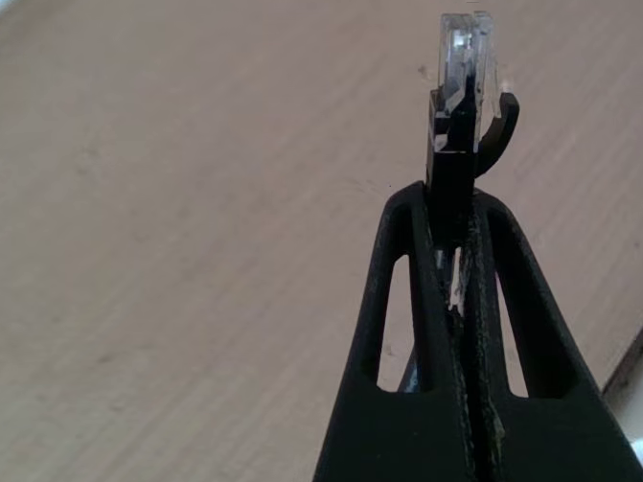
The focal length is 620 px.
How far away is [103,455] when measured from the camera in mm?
346

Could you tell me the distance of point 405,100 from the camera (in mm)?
446

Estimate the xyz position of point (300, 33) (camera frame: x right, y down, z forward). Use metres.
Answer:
(-0.014, -0.152, 0.455)

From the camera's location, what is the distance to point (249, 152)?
417 millimetres

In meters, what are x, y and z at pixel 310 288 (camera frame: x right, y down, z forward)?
(-0.005, 0.030, 0.391)

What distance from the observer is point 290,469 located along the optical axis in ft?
1.156

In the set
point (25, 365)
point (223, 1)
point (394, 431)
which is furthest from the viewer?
point (223, 1)

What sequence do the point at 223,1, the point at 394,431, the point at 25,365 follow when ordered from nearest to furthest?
the point at 394,431 → the point at 25,365 → the point at 223,1

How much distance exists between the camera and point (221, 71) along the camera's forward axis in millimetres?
435

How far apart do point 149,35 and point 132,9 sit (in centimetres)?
2.5

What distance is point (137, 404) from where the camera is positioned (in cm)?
35.7

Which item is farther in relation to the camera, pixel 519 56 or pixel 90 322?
pixel 519 56

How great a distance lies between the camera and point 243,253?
0.394m

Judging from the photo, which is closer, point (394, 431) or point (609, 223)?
point (394, 431)

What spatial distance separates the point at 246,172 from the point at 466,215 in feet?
1.002

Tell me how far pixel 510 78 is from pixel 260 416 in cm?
30.6

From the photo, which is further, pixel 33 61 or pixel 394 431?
pixel 33 61

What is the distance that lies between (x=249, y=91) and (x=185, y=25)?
0.067 m

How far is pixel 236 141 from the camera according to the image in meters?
0.419

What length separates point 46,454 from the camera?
1.126 ft

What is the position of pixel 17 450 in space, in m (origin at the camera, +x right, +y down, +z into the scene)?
(-0.158, 0.110, 0.343)

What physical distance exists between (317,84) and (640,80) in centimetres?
26.8

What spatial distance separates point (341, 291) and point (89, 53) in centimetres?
23.1
